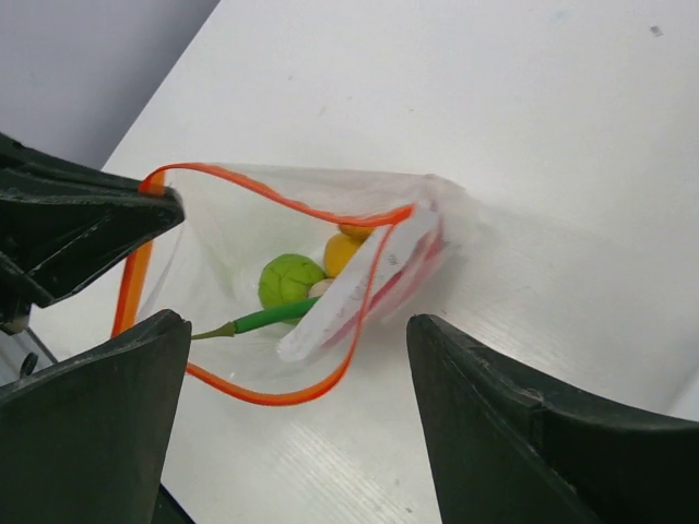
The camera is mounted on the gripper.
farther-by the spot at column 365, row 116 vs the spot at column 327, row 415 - 85 mm
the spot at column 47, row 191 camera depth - 202 mm
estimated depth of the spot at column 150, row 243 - 252 mm
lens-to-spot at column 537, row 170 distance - 449 mm
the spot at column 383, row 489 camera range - 406 mm
